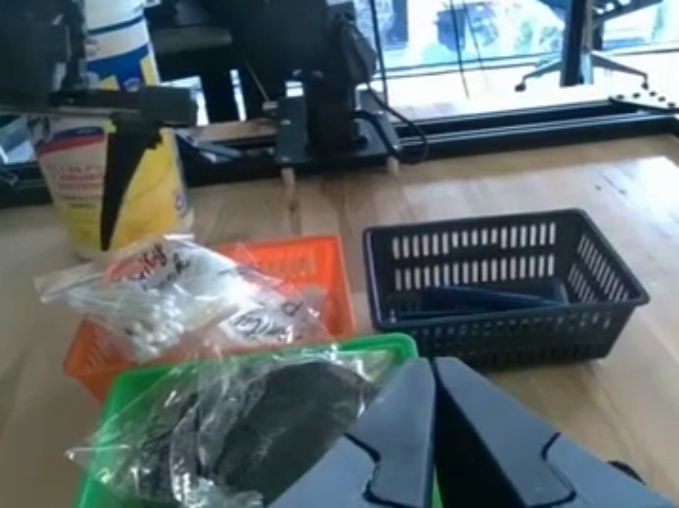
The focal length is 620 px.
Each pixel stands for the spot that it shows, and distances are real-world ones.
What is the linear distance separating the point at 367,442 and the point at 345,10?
55.5cm

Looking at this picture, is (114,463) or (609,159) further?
(609,159)

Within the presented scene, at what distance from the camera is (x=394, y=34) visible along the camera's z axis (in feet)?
11.199

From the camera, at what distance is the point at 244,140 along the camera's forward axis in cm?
70.2

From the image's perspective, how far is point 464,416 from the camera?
0.079 meters

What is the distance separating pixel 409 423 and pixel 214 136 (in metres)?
0.705

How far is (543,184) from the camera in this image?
1.896 ft

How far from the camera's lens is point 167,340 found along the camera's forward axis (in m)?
0.315

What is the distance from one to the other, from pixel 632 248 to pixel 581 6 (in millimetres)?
2239

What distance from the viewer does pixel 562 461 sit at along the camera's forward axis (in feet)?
0.212

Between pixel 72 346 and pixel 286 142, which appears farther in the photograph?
pixel 286 142

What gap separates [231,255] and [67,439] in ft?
0.478

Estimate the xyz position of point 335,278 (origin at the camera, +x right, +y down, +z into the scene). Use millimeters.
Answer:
(-2, 16, 399)

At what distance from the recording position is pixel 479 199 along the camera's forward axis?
0.563 meters

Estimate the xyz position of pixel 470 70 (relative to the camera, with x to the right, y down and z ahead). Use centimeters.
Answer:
(74.3, -103.7, 345.5)

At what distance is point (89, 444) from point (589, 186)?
1.565ft

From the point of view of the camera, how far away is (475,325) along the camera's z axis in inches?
13.33

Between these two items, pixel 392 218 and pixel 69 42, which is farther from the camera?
pixel 392 218

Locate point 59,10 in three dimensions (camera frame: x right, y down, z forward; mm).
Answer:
(-135, -118, 307)

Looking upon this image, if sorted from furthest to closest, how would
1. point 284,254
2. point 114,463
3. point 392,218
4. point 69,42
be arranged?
1. point 392,218
2. point 284,254
3. point 69,42
4. point 114,463

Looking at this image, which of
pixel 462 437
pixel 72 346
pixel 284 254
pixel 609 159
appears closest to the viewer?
pixel 462 437

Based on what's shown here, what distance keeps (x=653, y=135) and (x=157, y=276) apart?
55.4 centimetres

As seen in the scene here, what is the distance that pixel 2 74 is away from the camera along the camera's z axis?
12.33 inches
